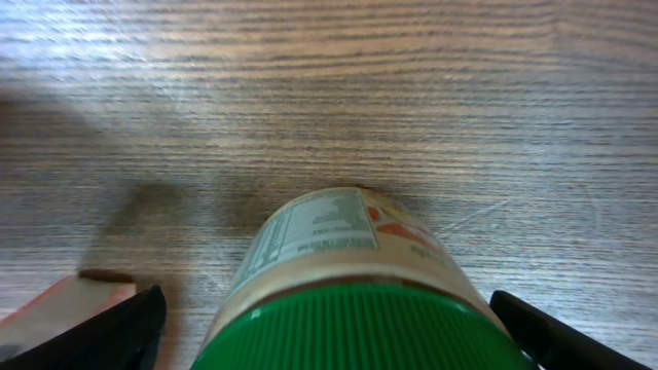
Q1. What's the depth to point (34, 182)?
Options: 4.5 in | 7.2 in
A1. 4.5 in

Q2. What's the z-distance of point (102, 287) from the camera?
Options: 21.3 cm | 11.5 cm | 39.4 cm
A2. 11.5 cm

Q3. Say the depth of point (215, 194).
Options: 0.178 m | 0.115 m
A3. 0.115 m

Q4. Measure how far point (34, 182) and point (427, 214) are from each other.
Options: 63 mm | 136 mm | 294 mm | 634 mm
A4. 136 mm

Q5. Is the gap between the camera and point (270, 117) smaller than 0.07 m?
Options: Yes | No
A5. No

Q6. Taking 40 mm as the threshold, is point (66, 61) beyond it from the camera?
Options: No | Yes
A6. Yes

